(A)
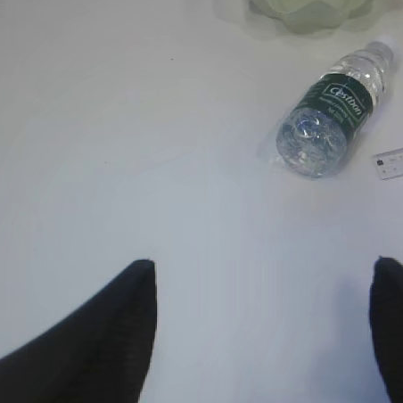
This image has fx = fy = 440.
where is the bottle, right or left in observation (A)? Right
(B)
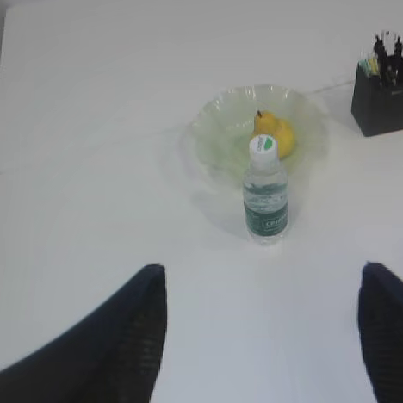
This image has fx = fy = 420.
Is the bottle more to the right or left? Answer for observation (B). Right
